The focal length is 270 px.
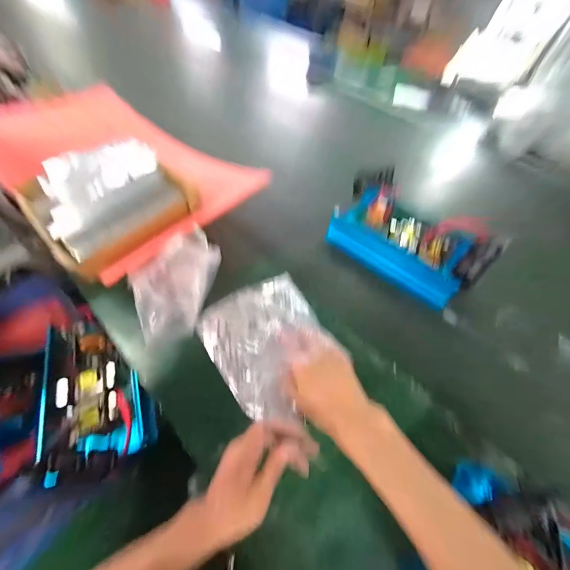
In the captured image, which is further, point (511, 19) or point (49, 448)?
point (511, 19)

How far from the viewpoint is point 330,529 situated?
1.049 ft

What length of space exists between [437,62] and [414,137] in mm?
238

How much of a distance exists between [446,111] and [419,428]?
3.585 ft

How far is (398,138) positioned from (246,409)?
123.9 cm

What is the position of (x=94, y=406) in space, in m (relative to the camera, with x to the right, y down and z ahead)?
(-0.329, 0.211, 0.470)

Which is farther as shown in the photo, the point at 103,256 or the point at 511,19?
the point at 511,19

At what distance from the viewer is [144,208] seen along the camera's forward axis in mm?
515

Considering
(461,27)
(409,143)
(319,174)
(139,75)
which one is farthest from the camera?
(139,75)

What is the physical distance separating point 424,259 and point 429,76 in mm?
887

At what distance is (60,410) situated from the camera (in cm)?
45.8

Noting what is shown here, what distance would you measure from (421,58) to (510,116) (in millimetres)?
421

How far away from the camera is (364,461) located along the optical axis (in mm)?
257

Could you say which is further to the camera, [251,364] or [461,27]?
[461,27]

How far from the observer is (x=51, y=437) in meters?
0.445

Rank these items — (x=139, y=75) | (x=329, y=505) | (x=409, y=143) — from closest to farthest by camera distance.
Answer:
(x=329, y=505), (x=409, y=143), (x=139, y=75)

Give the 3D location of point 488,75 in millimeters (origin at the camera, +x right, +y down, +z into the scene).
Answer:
(707, -727, 961)

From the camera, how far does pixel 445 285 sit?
0.495 meters

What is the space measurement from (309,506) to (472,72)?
1.391 meters

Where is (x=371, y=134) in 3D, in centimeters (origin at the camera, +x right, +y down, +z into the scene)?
(38.6, -67.3, 123.7)

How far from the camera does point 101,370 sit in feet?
1.629

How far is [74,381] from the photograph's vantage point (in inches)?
18.61

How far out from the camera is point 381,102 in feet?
3.713
